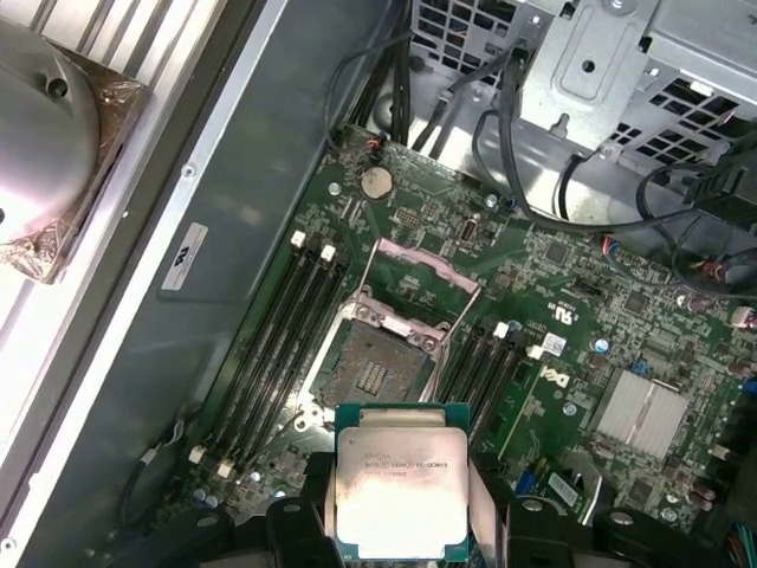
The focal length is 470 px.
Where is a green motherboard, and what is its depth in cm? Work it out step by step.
Location: (558, 337)
Edge pixels: (254, 304), (700, 509)
Span in the image = √((700 − 254)² + (509 − 304)²) = 491 px
True span ≈ 30.7 cm
Distance = focal length × true span / span in the image = 470 × 30.7 / 491 = 29.4 cm
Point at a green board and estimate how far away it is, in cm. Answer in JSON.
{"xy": [526, 269], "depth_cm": 29.8}
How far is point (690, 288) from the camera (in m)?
0.293
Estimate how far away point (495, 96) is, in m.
0.310
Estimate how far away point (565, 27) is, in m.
0.220
